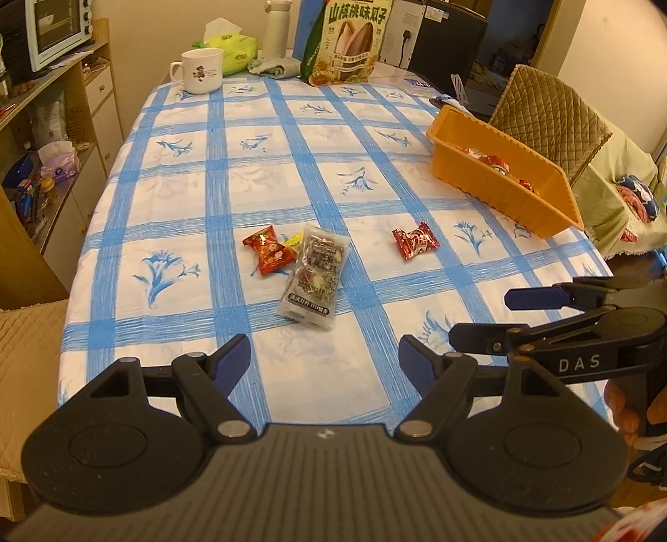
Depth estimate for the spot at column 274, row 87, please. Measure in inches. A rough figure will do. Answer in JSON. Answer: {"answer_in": 22}
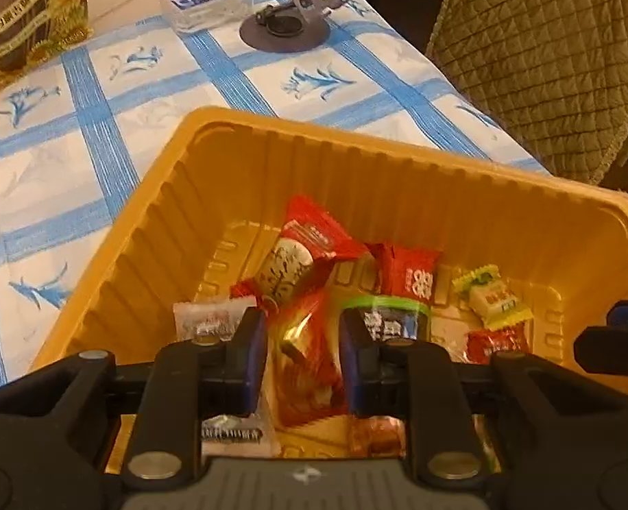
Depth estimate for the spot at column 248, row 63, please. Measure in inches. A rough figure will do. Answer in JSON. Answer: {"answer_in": 17}
